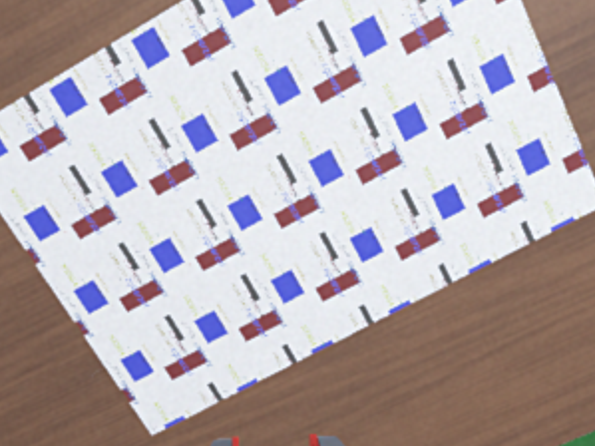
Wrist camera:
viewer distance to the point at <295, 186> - 400 mm
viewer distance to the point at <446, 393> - 446 mm
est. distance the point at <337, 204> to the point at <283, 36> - 95 mm
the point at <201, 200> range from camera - 396 mm
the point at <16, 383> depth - 413 mm
